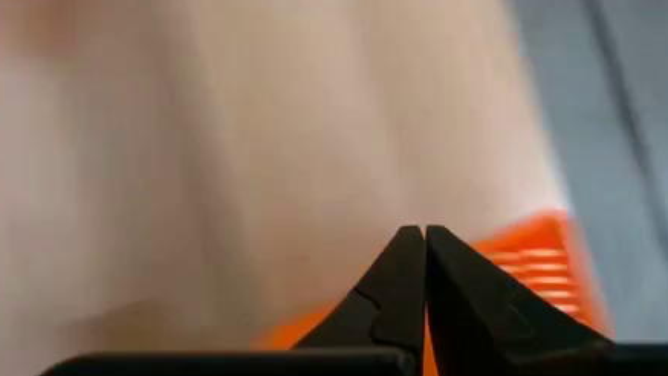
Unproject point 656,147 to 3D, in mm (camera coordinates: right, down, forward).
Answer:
(1031, -128, 1487)

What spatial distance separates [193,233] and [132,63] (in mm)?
90

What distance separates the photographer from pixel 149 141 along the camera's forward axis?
25.2 centimetres

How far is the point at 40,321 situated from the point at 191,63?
0.138 metres

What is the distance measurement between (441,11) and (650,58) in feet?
5.234

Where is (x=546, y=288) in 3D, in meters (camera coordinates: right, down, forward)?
(0.107, 0.050, 0.243)

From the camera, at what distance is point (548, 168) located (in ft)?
1.013

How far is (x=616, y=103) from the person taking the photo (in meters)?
1.444

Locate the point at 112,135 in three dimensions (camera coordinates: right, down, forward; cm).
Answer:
(-10.6, -2.6, 24.7)

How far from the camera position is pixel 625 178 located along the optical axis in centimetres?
142.5

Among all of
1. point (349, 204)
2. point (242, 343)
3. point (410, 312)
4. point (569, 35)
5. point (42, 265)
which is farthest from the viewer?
point (569, 35)

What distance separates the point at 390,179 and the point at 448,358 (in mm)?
208

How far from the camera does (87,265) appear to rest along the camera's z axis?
0.782 ft

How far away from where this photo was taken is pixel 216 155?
10.34 inches

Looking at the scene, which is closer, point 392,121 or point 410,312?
point 410,312

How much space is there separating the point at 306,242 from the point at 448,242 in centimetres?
18.5

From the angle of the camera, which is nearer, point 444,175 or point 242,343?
point 242,343

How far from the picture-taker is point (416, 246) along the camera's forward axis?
9.2cm

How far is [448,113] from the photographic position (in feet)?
0.958

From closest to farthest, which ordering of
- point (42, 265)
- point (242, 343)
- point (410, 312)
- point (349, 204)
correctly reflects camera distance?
1. point (410, 312)
2. point (42, 265)
3. point (242, 343)
4. point (349, 204)

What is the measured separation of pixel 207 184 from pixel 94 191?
5.1 cm

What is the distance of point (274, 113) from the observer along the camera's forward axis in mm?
275

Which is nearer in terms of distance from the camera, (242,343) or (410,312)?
(410,312)
